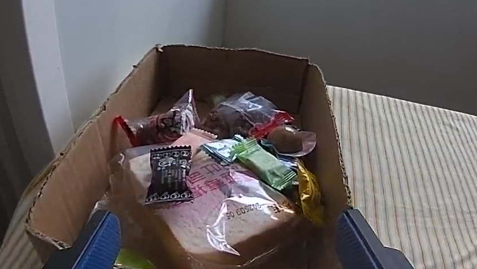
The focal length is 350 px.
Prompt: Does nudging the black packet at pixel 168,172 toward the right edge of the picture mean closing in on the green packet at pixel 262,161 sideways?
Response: yes

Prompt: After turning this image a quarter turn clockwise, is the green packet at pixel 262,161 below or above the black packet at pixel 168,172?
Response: below

